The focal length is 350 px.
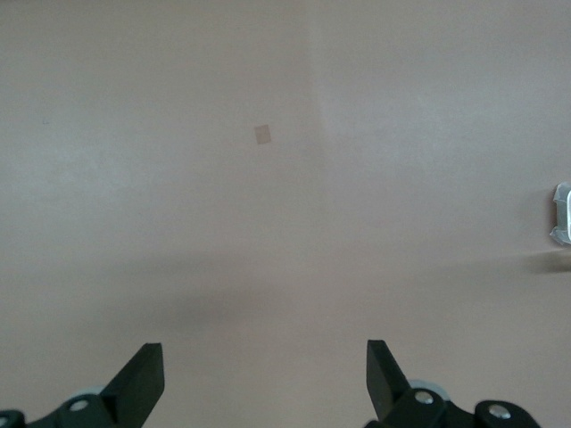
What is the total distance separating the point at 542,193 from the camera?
569mm

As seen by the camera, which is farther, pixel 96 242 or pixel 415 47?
pixel 96 242

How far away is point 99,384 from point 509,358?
72.8 centimetres

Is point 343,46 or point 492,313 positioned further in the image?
point 492,313

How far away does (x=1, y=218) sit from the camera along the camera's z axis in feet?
1.946

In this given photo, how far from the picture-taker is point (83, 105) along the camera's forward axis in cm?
57.1

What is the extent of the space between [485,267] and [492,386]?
0.213 meters

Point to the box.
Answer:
(562, 214)

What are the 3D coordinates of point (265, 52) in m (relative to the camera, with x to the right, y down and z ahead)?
(-0.037, -0.268, 0.556)

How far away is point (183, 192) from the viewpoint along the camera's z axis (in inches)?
22.90

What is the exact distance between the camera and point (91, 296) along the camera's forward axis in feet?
1.977

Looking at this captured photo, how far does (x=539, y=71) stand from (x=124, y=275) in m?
0.766

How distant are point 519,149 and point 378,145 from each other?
0.232 metres

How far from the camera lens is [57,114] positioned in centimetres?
57.4

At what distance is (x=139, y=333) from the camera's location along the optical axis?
0.607 m

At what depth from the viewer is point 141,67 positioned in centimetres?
56.3

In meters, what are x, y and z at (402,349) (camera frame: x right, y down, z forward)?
(0.199, 0.229, 0.599)
